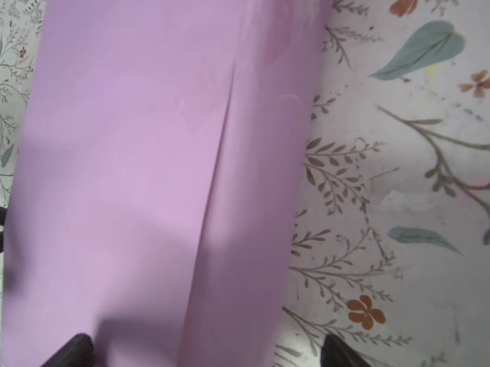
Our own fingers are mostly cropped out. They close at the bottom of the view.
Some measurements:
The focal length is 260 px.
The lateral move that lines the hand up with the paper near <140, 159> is 2.1 cm to the left.
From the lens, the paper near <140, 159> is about 8.7 cm away.
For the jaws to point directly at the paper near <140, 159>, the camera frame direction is up.
